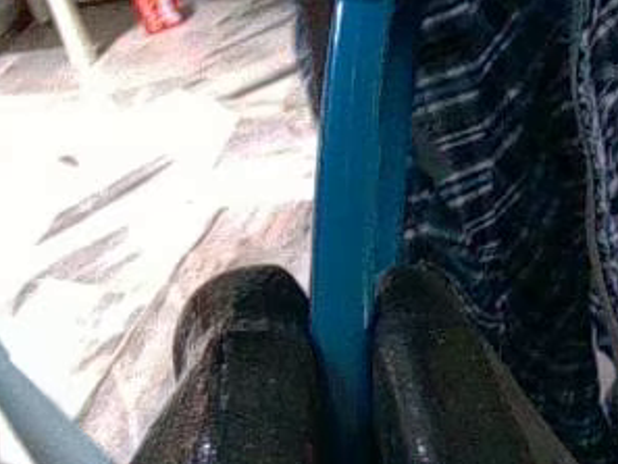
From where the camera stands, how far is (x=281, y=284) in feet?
0.277

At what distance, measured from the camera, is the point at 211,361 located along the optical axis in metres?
0.072

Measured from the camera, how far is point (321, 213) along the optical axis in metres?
0.081

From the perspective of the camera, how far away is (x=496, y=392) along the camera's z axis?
0.068m

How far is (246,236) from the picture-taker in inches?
57.79

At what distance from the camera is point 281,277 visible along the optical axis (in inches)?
3.40

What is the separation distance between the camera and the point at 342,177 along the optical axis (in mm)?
81

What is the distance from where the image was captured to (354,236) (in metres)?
0.079

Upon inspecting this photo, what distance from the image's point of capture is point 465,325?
7.6 cm
